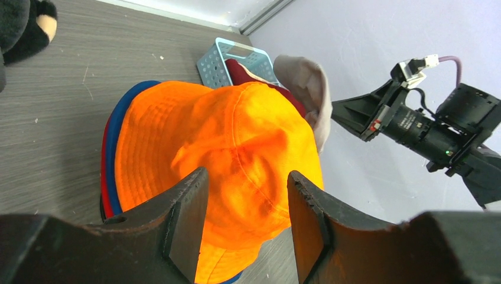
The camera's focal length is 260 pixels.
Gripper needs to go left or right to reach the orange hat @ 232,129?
left

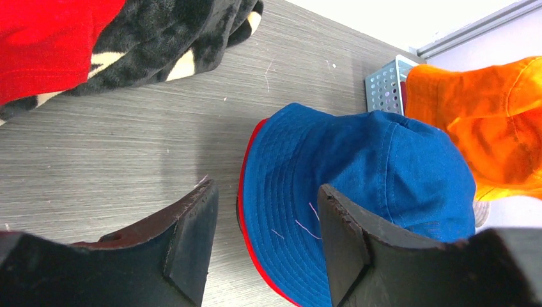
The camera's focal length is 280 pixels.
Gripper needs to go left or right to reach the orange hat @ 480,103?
right

